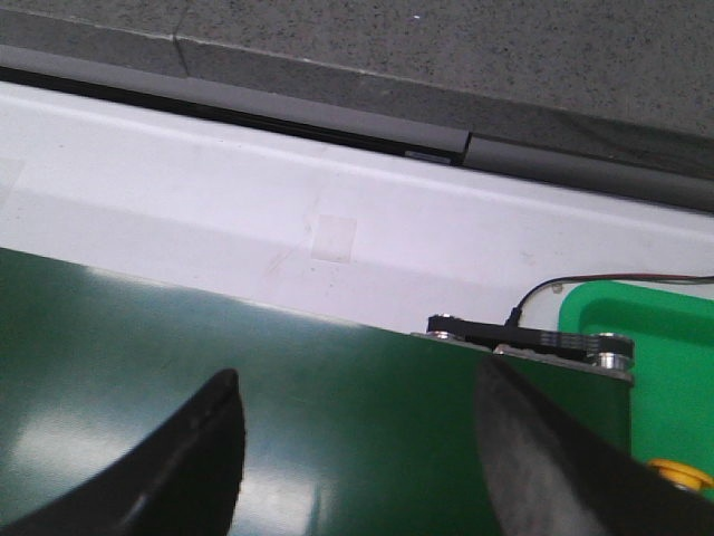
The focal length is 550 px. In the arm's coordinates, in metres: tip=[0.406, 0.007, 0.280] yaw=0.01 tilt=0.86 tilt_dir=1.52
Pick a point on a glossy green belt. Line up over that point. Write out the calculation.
Glossy green belt: pixel (360, 412)
Where the gripper would land: (343, 497)
Gap right in the picture: about 0.009 m
Gap up in the picture: about 0.042 m
Picture right, in the arm's axes = (cos(yaw), sin(yaw)) = (cos(0.01), sin(0.01)) = (1.000, 0.010)
Picture up, in the arm's axes = (-sin(yaw), cos(yaw)) = (-0.010, 1.000)
Move = gap right * picture right + gap up * picture up = 0.009 * (1.000, 0.010) + 0.042 * (-0.010, 1.000) = (0.009, 0.042) m
New position = tip + move = (0.406, 0.007) + (0.009, 0.042) = (0.415, 0.049) m
Distance to move = sqrt(0.009^2 + 0.042^2) = 0.043 m
Lined up already (within 0.02 m)? 0.043 >= 0.02, so no
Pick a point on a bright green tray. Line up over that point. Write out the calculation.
Bright green tray: pixel (671, 326)
Where the gripper would land: (343, 497)
Gap right in the picture: about 0.226 m
Gap up in the picture: about 0.111 m
Picture right, in the arm's axes = (cos(yaw), sin(yaw)) = (cos(0.01), sin(0.01)) = (1.000, 0.010)
Picture up, in the arm's axes = (-sin(yaw), cos(yaw)) = (-0.010, 1.000)
Move = gap right * picture right + gap up * picture up = 0.226 * (1.000, 0.010) + 0.111 * (-0.010, 1.000) = (0.225, 0.113) m
New position = tip + move = (0.406, 0.007) + (0.225, 0.113) = (0.631, 0.120) m
Distance to move = sqrt(0.225^2 + 0.113^2) = 0.252 m
Lined up already (within 0.02 m)? 0.252 >= 0.02, so no
